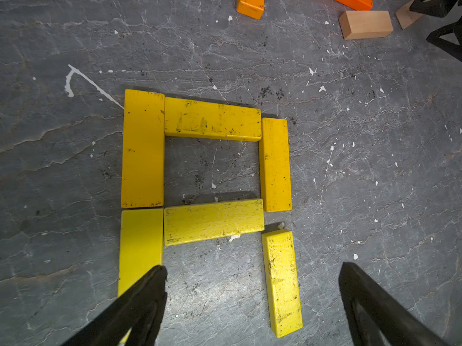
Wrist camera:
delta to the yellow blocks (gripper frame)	left: 1.5 in, up: 1.7 in, forward: 4.7 in
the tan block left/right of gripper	right
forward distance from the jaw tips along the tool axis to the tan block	10.5 in
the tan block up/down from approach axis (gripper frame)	up: 5.2 in
